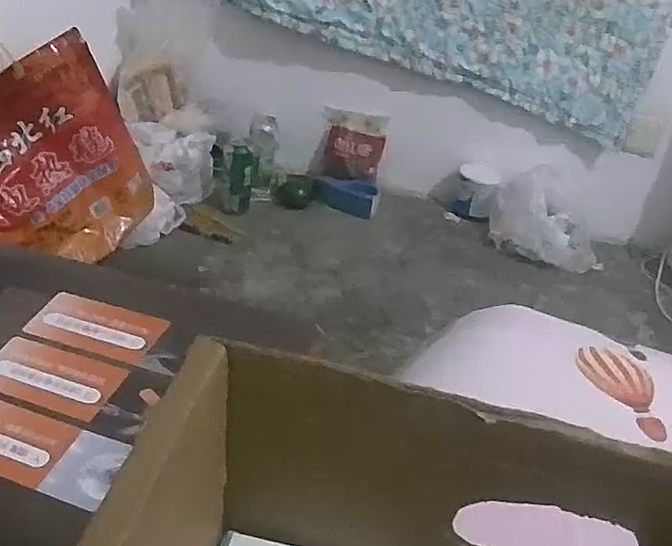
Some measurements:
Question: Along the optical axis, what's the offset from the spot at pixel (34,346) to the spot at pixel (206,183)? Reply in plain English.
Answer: Relative to the spot at pixel (34,346), the spot at pixel (206,183) is further back by 1.13 meters.

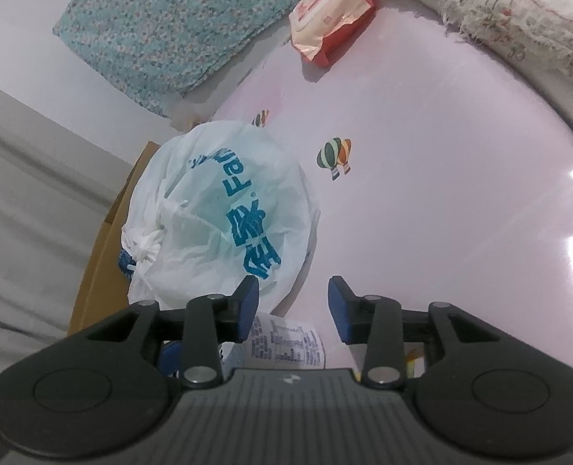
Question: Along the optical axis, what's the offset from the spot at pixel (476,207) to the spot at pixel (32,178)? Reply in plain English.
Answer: Relative to the spot at pixel (476,207), the spot at pixel (32,178) is further back by 1.23 meters.

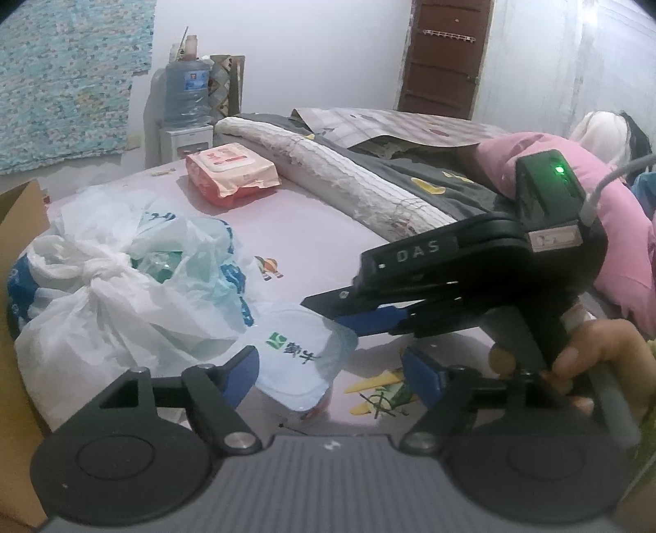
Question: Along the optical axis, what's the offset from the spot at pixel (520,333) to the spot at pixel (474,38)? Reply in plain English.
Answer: Relative to the spot at pixel (520,333), the spot at pixel (474,38) is further back by 1.67 meters.

